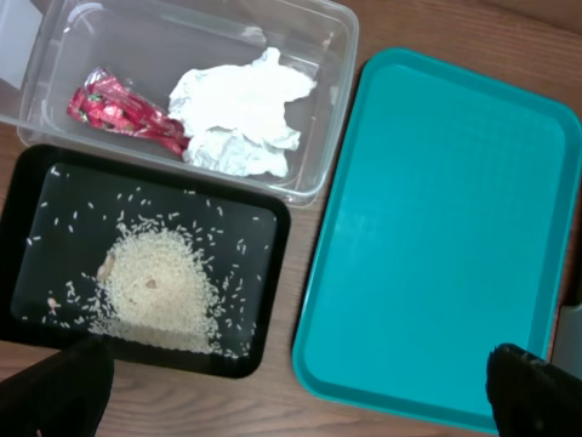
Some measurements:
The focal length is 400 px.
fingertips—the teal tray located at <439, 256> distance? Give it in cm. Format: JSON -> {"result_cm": 41.4}
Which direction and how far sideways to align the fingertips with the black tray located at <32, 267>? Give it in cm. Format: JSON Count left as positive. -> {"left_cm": 27.7}
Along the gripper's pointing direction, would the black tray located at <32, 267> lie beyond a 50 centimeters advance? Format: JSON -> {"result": false}
